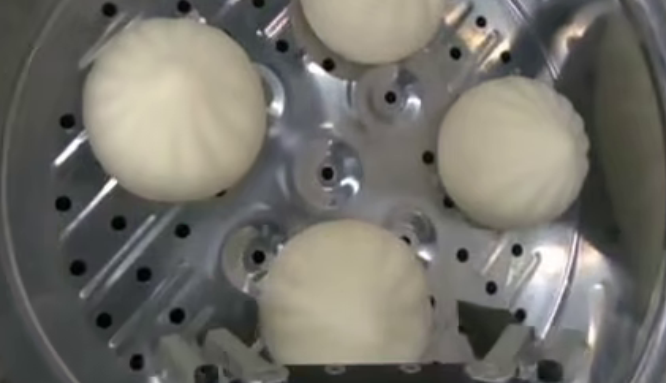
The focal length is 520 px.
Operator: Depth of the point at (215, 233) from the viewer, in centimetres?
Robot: 23.2 centimetres from the camera.
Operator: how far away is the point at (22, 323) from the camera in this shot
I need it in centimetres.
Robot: The depth is 20.0 centimetres.
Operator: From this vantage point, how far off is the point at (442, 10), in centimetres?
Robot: It's 22.5 centimetres away.
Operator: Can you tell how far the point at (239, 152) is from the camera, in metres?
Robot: Roughly 0.208 metres from the viewpoint.
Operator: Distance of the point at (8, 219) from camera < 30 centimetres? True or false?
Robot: True.
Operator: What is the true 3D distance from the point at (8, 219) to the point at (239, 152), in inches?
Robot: About 3.8 inches, straight-line.
